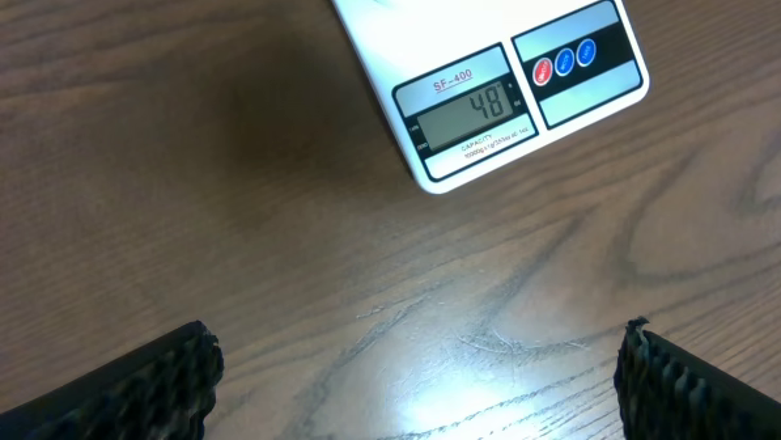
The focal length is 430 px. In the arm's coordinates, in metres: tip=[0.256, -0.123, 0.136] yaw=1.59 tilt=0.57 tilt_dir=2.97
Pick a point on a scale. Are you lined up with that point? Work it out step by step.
Scale: pixel (378, 7)
Going straight down, the gripper lands at: (389, 290)
Error right in the image ≈ -0.009 m
Error up in the image ≈ 0.150 m
Image right, in the arm's axes = (cos(yaw), sin(yaw)) = (cos(1.59), sin(1.59)) = (-0.019, 1.000)
Image up, in the arm's axes = (-sin(yaw), cos(yaw)) = (-1.000, -0.019)
Move = error right × image right + error up × image up = -0.009 × (-0.019, 1.000) + 0.150 × (-1.000, -0.019) = (-0.150, -0.012) m
Target = tip + move = (0.256, -0.123) + (-0.150, -0.012) = (0.106, -0.135) m
Length of the move = √((-0.150)² + (-0.012)²) = 0.150 m
Lined up (within 0.02 m)? 0.150 ≥ 0.02, so no
